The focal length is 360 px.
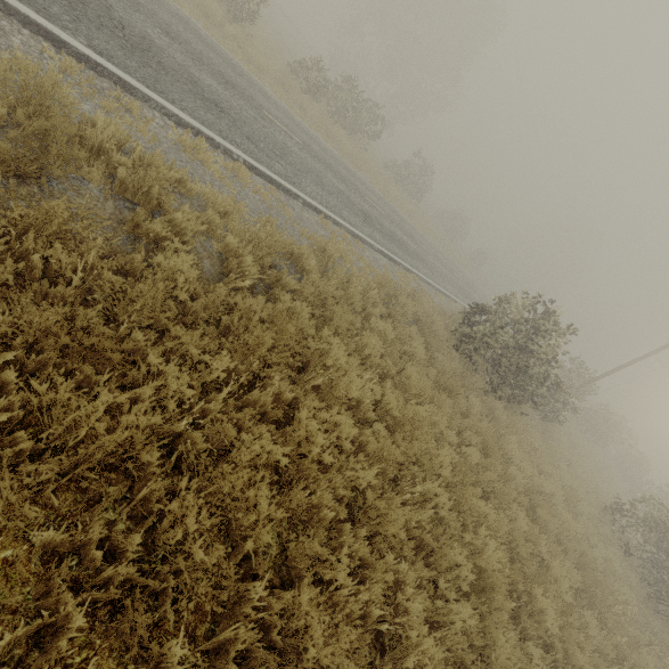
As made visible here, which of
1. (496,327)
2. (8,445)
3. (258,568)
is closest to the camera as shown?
(8,445)

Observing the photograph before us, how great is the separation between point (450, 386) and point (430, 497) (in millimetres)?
3972

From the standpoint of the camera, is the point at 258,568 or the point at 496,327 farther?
the point at 496,327

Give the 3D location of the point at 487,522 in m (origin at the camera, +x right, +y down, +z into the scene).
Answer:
(2.68, 3.29, 6.31)

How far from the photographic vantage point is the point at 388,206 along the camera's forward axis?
19.4 meters

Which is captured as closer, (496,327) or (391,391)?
(391,391)

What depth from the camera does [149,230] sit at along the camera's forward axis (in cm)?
423

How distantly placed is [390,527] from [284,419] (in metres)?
1.73

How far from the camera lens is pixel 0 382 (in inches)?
102

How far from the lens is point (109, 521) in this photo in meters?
2.69

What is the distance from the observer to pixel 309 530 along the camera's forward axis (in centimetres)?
360

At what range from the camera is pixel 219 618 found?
2836 millimetres

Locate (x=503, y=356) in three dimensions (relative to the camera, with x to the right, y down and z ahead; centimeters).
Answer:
(583, 74, 1238)

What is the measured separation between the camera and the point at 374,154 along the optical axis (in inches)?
1235

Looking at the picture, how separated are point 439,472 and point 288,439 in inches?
121

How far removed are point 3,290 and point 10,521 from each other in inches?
69.6

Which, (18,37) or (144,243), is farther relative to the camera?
(18,37)

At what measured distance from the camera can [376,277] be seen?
10.1 metres

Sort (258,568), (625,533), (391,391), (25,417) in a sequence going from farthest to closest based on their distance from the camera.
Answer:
1. (625,533)
2. (391,391)
3. (258,568)
4. (25,417)

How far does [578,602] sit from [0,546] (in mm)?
10007

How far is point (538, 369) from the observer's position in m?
12.1

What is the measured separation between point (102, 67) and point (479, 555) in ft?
30.5
